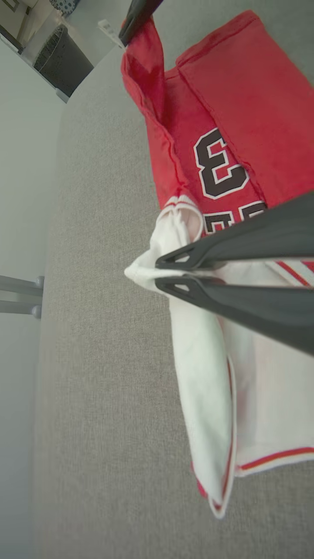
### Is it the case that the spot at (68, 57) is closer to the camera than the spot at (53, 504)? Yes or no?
no

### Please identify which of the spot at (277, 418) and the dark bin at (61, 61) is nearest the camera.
the spot at (277, 418)

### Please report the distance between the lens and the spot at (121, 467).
19.2cm

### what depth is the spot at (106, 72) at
39.8cm

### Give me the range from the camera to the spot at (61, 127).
49.3cm

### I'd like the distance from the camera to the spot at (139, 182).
25.8cm

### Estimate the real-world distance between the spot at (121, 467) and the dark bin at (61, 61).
142.8cm

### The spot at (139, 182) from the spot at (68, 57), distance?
118.5cm

